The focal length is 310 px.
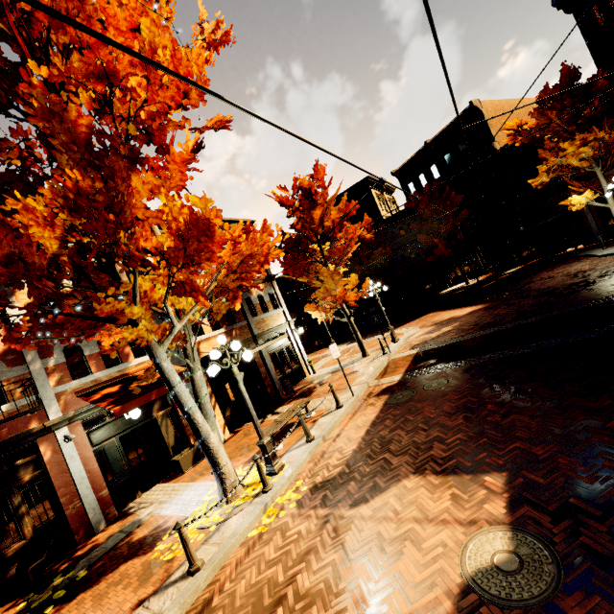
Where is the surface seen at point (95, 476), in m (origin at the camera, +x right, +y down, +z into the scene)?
(-6.28, 5.03, 9.12)

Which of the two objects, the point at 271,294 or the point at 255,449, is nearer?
the point at 255,449

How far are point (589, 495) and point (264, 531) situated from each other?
203 inches

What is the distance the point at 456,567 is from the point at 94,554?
832cm

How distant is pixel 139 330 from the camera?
6375 mm

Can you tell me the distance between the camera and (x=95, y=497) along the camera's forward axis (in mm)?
8828

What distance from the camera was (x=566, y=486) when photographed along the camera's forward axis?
412 cm

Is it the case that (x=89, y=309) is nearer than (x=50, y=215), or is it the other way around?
(x=50, y=215)

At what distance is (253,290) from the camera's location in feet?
54.5

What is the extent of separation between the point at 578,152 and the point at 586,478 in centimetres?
2041

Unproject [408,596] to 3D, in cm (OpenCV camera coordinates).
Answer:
(118, 338, 358)

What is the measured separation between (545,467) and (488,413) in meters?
2.08

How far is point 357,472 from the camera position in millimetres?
6473

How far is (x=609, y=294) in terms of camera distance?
35.2ft

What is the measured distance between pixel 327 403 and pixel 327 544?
6.52 metres

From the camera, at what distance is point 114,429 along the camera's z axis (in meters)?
10.1

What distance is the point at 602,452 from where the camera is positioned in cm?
442

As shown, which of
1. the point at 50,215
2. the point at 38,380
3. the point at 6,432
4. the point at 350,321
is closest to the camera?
the point at 50,215

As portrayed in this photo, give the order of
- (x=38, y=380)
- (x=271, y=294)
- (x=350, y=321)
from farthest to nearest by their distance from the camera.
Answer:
(x=271, y=294) > (x=350, y=321) > (x=38, y=380)

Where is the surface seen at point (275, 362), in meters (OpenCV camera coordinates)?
(-1.67, 2.96, 16.45)

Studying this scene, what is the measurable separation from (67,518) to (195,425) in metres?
5.12

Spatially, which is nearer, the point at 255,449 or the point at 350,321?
the point at 255,449

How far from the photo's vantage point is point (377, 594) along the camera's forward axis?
376 cm
